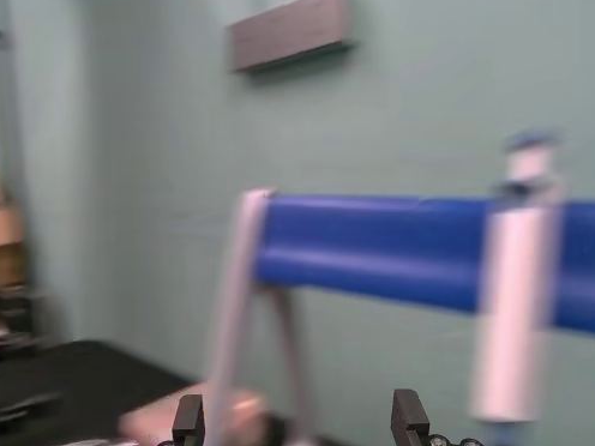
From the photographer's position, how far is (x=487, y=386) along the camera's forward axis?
230 mm

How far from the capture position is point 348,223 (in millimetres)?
330

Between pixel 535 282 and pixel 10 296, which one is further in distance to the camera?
pixel 10 296

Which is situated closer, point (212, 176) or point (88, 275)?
point (212, 176)

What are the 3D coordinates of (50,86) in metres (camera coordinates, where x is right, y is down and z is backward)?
(-0.775, -0.429, -1.452)

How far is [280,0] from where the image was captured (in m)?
0.84

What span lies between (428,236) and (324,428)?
687mm

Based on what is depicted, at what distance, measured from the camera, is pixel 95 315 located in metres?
1.44

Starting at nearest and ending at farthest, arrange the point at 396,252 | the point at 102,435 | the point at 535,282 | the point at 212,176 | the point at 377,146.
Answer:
the point at 535,282 < the point at 396,252 < the point at 102,435 < the point at 377,146 < the point at 212,176

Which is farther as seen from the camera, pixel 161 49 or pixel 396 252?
pixel 161 49

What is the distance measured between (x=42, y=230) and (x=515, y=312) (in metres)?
1.73

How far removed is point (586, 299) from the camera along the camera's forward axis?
0.24 meters

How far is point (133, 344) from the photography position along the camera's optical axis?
130.8 centimetres

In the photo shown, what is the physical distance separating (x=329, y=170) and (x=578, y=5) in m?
0.40

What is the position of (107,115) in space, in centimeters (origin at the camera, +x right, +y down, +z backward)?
(-51.2, -28.9, -125.4)

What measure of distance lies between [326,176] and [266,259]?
47.1 cm

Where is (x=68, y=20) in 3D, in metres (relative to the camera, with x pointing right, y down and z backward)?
(-0.654, -0.579, -1.330)

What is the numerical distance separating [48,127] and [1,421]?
1.37 meters

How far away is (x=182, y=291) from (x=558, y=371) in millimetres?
797

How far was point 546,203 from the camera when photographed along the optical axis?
0.789 feet

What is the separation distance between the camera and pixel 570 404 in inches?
23.64

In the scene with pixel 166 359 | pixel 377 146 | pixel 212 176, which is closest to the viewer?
pixel 377 146

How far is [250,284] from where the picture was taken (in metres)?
0.37
